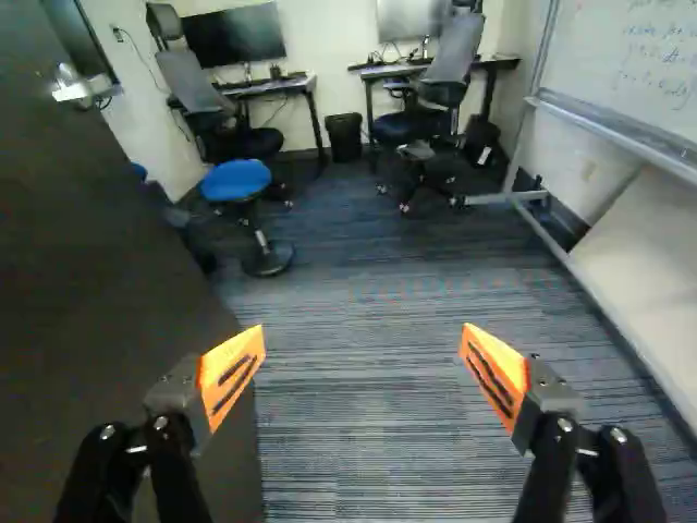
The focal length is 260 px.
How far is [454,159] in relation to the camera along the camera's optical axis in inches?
99.68

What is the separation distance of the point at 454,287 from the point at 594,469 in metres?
1.277

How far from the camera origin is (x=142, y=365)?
435 millimetres

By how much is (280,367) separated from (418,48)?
2754mm

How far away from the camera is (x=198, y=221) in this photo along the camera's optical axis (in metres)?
2.063

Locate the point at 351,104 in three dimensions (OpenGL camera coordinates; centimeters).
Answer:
(-7.0, 169.2, -258.9)

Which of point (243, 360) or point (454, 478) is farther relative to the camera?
point (454, 478)

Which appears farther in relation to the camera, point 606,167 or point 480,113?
point 480,113

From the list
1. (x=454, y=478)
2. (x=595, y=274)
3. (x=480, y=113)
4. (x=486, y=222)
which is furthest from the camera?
(x=480, y=113)

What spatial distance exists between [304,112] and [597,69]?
2.406m

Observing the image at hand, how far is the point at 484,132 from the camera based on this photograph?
225.7 centimetres

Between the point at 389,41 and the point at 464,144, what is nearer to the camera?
the point at 389,41

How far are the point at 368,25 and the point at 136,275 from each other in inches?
108.26

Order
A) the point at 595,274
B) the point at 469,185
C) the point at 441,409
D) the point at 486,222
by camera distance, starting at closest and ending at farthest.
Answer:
the point at 441,409 < the point at 595,274 < the point at 486,222 < the point at 469,185

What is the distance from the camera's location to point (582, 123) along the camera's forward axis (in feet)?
3.286

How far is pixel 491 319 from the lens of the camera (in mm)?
1152

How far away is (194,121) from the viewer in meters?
1.583

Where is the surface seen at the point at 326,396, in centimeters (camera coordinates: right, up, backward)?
(-12.2, -46.9, -97.8)

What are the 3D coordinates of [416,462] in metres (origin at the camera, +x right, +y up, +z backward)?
(0.183, -0.595, -0.801)

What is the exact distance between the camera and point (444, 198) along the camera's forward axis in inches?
77.28

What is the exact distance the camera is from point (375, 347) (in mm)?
1111

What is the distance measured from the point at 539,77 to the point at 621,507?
1.835 meters

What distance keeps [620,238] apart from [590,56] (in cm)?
73.8
